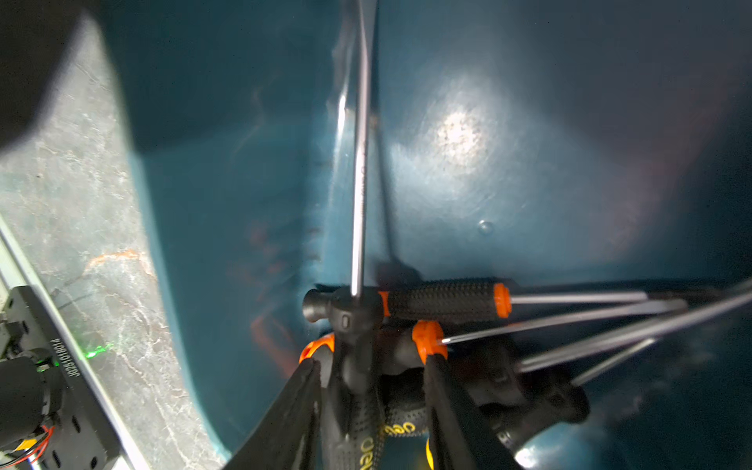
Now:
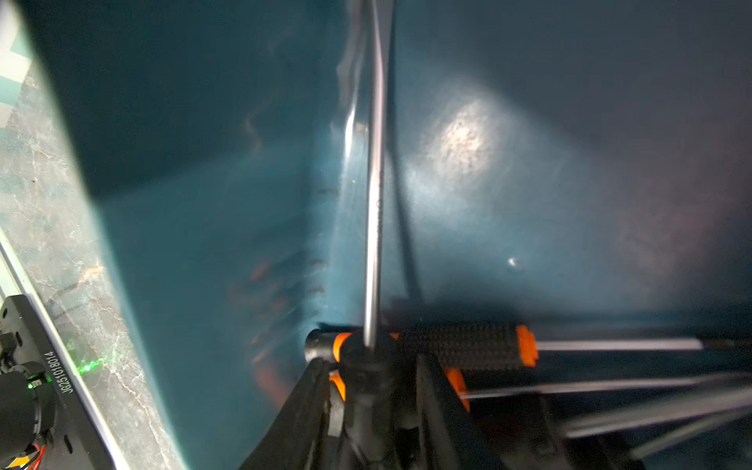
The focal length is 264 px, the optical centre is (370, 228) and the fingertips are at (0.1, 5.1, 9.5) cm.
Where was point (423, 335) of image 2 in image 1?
[407, 292]
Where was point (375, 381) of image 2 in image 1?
[359, 323]
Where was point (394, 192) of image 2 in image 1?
[378, 163]
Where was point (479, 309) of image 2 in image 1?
[458, 270]
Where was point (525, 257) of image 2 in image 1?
[494, 219]
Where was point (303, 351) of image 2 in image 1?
[301, 312]
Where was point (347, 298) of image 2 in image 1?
[340, 264]
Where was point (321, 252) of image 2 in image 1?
[318, 222]
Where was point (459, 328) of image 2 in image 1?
[440, 285]
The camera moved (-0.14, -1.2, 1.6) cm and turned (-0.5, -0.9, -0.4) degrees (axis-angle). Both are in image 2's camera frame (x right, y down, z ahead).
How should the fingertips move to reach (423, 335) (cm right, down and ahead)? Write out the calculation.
Match in image 1: (407, 292)
Lens distortion: small
Corrected for the turn = (407, 292) rotated by (0.5, 0.9, 0.4) degrees = (411, 290)
Disparity in y = 290 - 335 = -45 px
Pixels from centre = 290 - 228 = 62 px
Depth = (focal length * move down - pixels from centre * move ahead) / disparity = (264 * (-1.2) - 62 * 1.6) / (-45) = (-316.8 - 99.2) / (-45) = -416 / (-45) = 9.2 cm
Right of the camera ~ 1.9 cm
Down from the camera ~ 3.5 cm
From the fingertips = (right, down, depth) - fingertips = (1.9, 3.5, 9.2) - (0.1, 5.1, 9.5) = (1.8, -1.6, -0.3) cm
Is that point where the fingertips would close? maybe
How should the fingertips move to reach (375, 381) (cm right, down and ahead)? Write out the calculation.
Match in image 1: (359, 323)
Lens distortion: small
Corrected for the turn = (359, 323) rotated by (0.5, 0.9, 0.4) degrees = (363, 320)
Disparity in y = 320 - 381 = -61 px
Pixels from centre = 320 - 228 = 92 px
Depth = (focal length * move down - pixels from centre * move ahead) / disparity = (264 * (-1.2) - 92 * 1.6) / (-61) = (-316.8 - 147.2) / (-61) = -464 / (-61) = 7.6 cm
Right of the camera ~ 0.1 cm
Down from the camera ~ 4.1 cm
From the fingertips = (right, down, depth) - fingertips = (0.1, 4.1, 7.6) - (0.1, 5.1, 9.5) = (0.0, -1.0, -1.9) cm
Is that point where the fingertips would close? maybe
